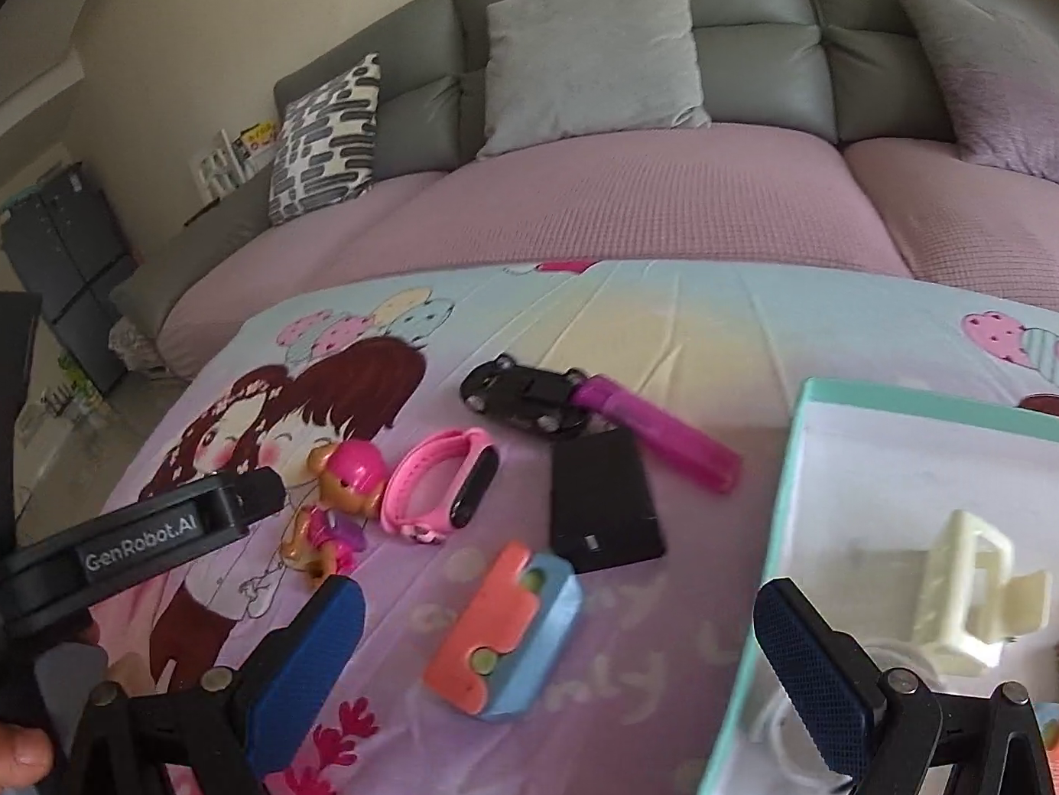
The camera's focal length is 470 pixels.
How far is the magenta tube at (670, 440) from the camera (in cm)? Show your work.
True span ≈ 8.3 cm
Endpoints: (580, 383), (737, 482)
Span in pixels = √((737 - 580)² + (482 - 383)²) = 186 px
Distance from the camera = focal length × true span / span in pixels = 470 × 8.3 / 186 = 21.0 cm
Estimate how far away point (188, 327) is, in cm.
83.3
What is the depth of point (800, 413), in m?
0.169
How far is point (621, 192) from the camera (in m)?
0.456
